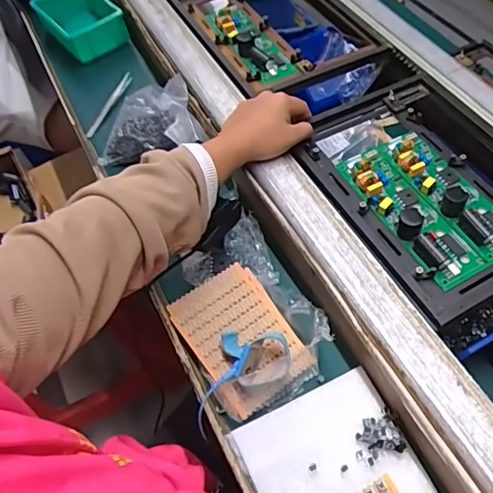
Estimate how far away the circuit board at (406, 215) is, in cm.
50.4
